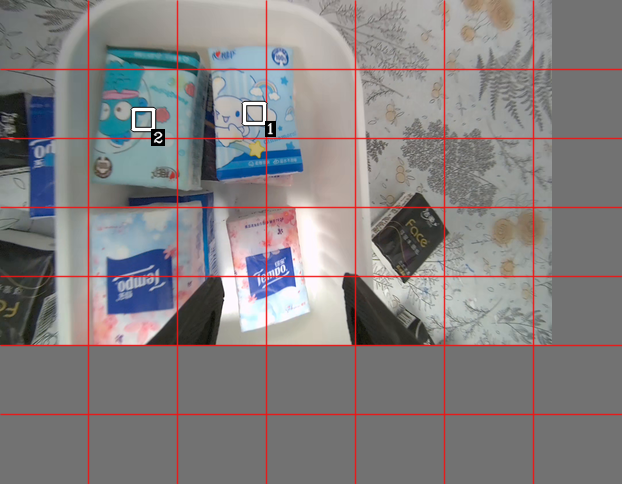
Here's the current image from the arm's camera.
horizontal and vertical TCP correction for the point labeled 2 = 7.1 cm left; 6.6 cm up
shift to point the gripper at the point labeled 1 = 1.4 cm left; 6.7 cm up
